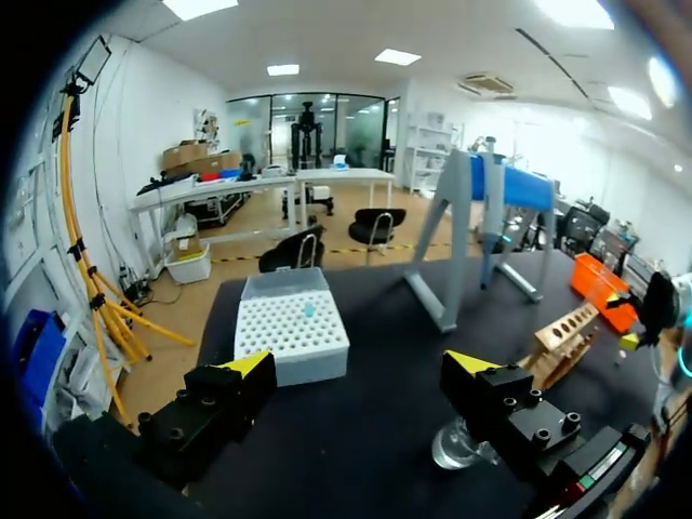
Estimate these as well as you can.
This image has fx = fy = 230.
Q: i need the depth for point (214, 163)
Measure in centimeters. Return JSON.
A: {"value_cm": 220.2}
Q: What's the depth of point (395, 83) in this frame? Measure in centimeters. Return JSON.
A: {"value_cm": 387.4}
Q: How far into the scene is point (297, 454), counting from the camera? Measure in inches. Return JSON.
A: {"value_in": 7.1}
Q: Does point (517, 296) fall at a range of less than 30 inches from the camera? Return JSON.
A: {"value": true}
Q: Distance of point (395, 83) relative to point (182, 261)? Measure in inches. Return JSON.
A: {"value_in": 209.4}
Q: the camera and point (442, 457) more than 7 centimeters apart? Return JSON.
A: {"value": true}
